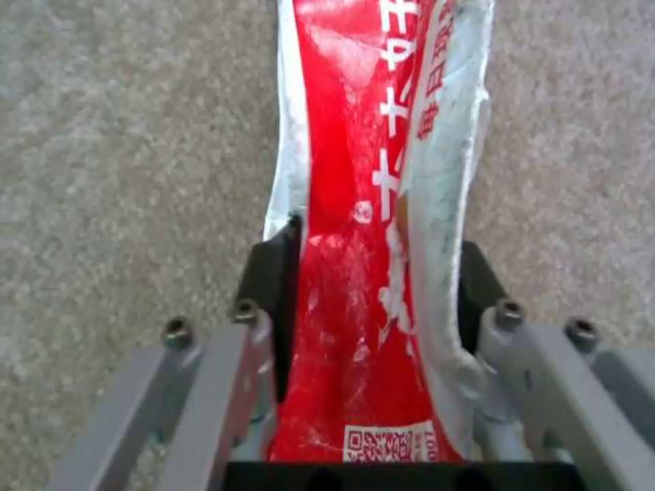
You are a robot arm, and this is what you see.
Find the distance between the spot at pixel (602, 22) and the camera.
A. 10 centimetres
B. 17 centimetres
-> B. 17 centimetres
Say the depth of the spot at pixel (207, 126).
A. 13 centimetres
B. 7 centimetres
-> A. 13 centimetres
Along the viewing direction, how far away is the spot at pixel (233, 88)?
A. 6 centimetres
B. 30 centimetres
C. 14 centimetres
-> C. 14 centimetres
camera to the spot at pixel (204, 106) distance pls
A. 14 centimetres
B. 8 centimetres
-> A. 14 centimetres
